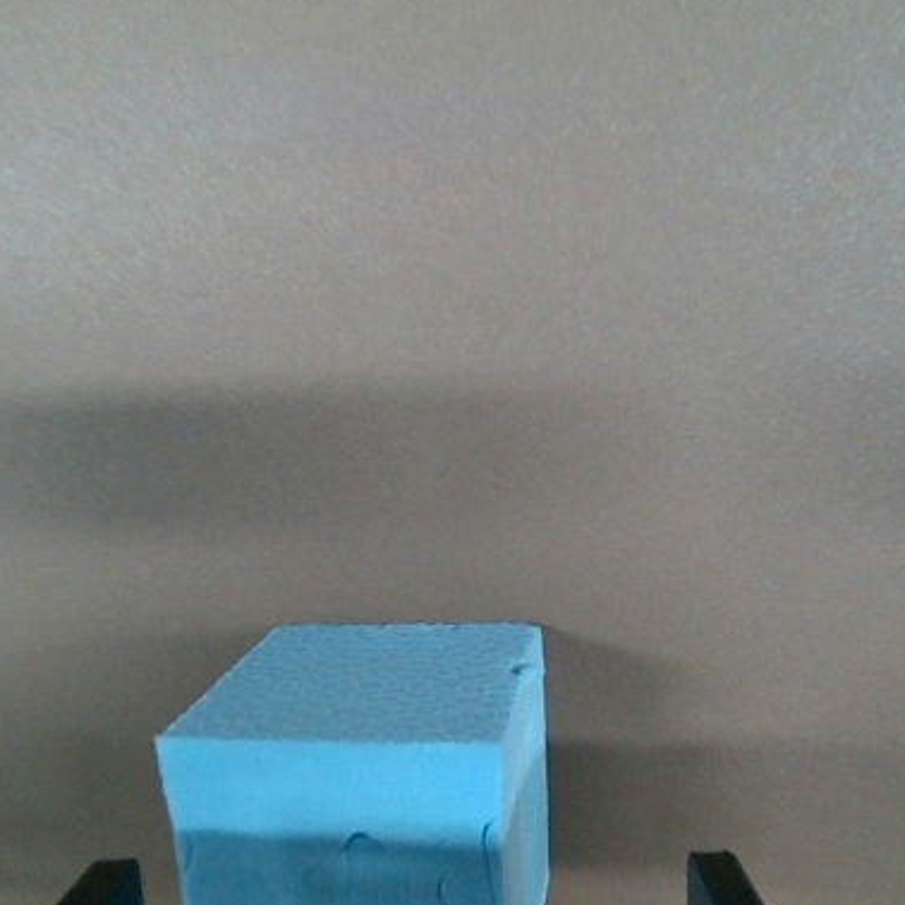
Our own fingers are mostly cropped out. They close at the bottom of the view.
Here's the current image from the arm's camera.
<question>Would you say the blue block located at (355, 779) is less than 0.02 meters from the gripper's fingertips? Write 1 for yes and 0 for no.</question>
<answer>0</answer>
